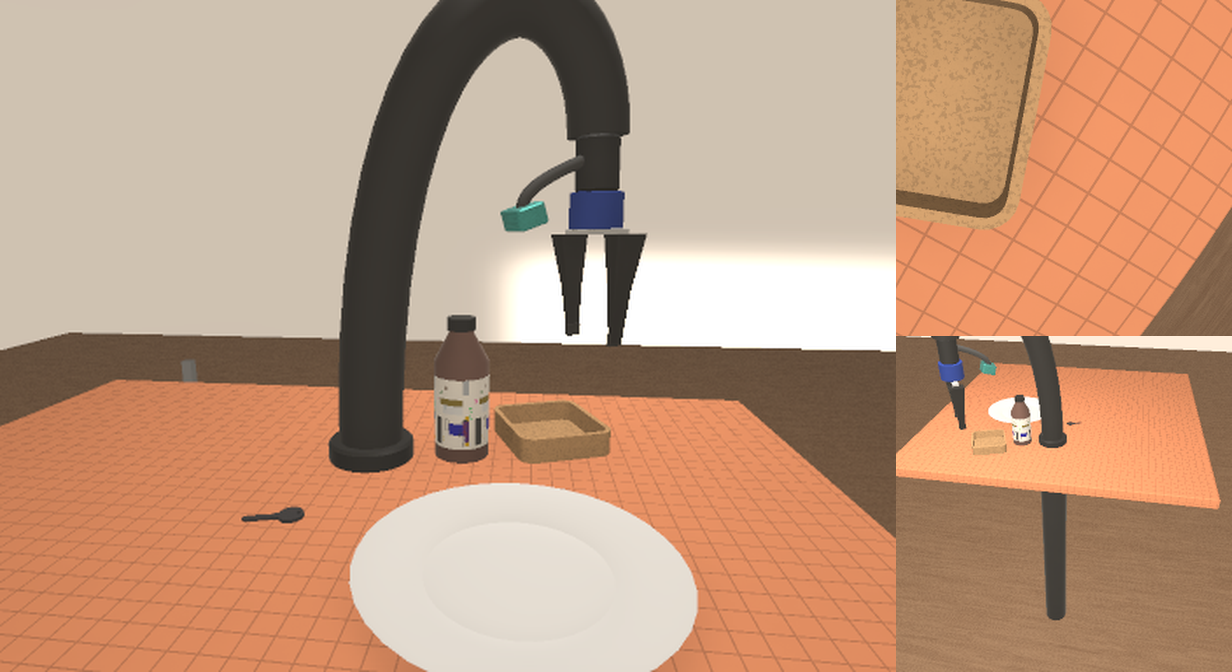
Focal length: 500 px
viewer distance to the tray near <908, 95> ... 221 mm
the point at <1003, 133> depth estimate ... 232 mm
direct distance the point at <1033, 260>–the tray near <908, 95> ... 103 mm
